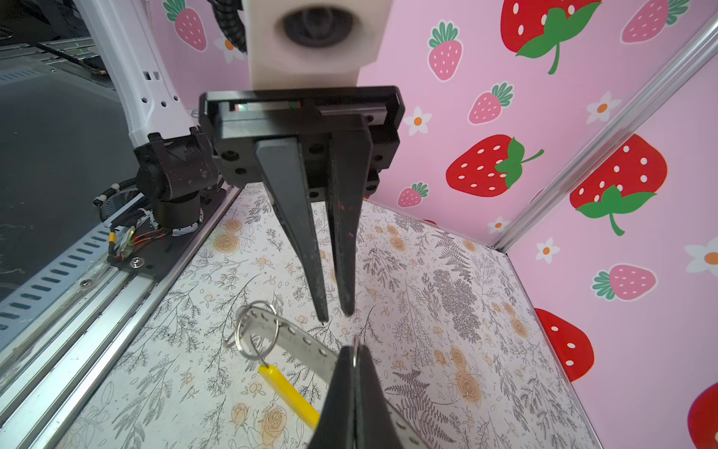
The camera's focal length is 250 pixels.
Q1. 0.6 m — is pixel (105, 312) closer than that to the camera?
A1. Yes

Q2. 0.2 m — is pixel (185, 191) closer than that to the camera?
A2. No

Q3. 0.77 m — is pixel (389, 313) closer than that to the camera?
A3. Yes

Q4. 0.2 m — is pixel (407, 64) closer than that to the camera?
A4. No

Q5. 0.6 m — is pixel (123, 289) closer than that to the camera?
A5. Yes

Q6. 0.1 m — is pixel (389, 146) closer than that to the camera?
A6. No

